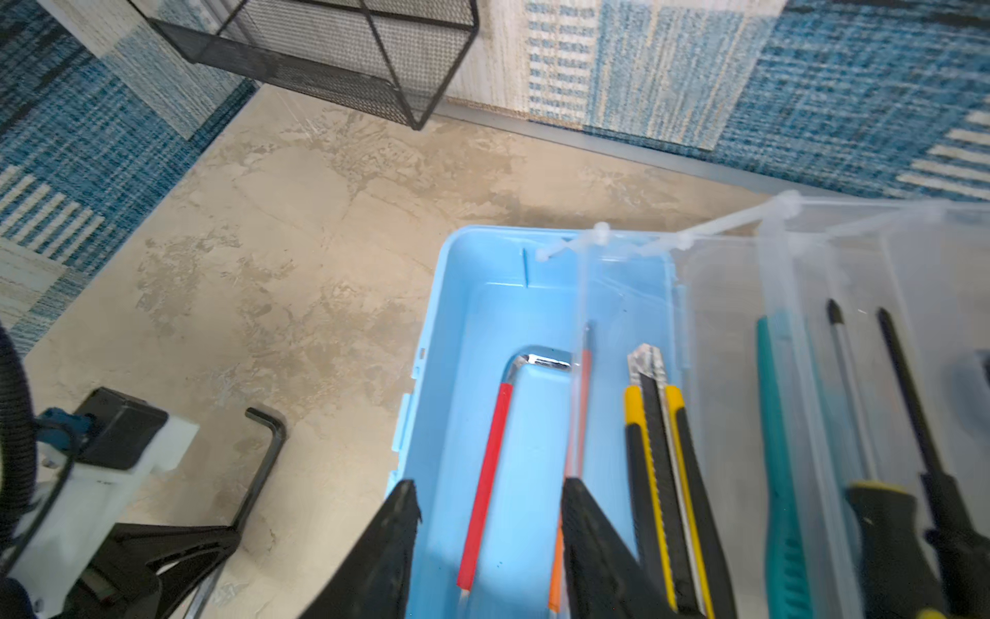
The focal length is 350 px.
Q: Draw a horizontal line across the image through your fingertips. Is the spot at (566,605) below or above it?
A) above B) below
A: B
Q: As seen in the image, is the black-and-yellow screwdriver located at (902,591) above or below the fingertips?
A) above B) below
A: B
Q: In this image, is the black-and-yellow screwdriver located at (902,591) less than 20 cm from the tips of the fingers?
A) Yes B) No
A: A
